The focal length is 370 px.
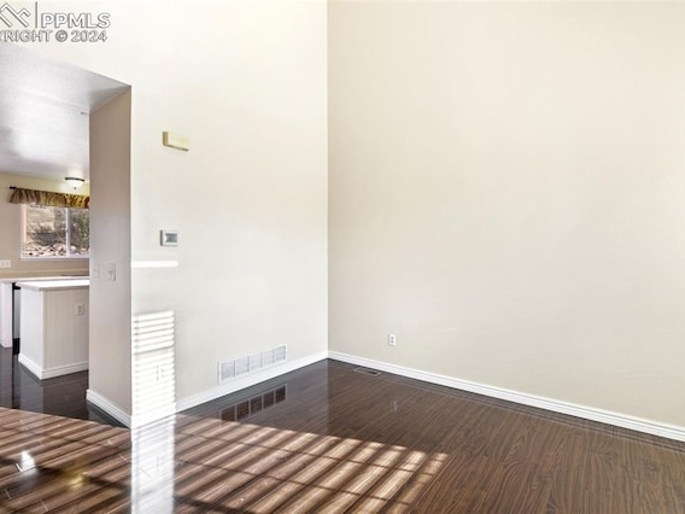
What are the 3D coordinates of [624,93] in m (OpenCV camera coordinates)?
(2.13, -1.24, 2.78)

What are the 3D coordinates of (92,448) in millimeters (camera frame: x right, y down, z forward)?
(-1660, 1267, 2460)

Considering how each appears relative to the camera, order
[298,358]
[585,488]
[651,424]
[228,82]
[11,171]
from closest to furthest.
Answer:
[585,488]
[651,424]
[228,82]
[298,358]
[11,171]

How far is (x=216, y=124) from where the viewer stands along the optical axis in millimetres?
3292

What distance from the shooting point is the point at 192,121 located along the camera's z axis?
3102 mm

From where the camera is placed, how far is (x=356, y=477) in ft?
7.18

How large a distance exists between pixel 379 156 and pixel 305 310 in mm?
1949

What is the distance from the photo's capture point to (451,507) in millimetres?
1925

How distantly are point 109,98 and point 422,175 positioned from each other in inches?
112

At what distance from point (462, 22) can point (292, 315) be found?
11.2ft

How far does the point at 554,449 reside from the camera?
8.24ft

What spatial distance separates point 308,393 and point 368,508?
1.60 m

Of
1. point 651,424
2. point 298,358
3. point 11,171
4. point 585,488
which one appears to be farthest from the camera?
point 11,171

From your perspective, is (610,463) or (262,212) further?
(262,212)

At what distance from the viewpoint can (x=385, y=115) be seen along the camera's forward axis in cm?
406

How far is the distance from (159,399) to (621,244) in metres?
3.77

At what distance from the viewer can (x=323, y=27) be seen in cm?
451

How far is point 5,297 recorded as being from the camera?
500 centimetres

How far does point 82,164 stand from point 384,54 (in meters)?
4.35

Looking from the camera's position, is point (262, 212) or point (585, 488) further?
point (262, 212)

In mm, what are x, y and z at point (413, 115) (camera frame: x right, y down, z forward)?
(737, -1482, 3854)

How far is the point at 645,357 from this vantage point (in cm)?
274

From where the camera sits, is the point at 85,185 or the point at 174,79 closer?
the point at 174,79
